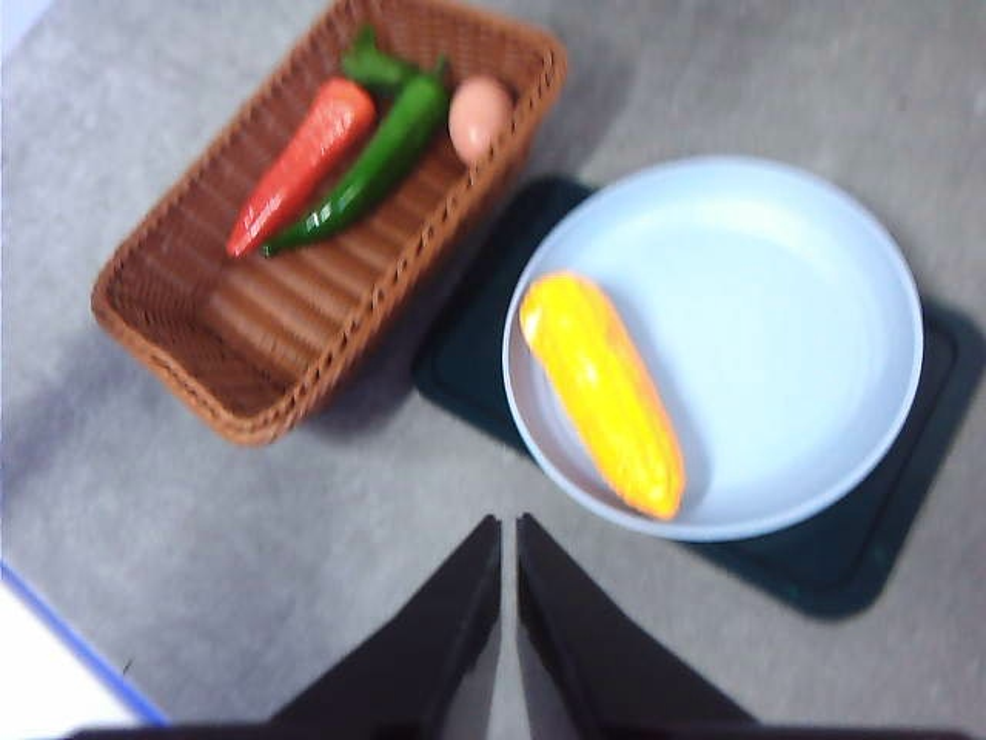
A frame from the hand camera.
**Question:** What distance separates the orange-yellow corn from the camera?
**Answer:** approximately 0.337 m

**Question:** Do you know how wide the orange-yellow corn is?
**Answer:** approximately 0.046 m

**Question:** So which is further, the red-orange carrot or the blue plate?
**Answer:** the red-orange carrot

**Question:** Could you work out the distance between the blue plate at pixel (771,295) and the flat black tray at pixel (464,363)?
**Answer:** approximately 0.173 m

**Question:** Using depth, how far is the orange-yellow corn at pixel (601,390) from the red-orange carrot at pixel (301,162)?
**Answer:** approximately 0.259 m

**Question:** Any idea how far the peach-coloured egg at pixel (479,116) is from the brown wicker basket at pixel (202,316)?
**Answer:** approximately 0.232 m

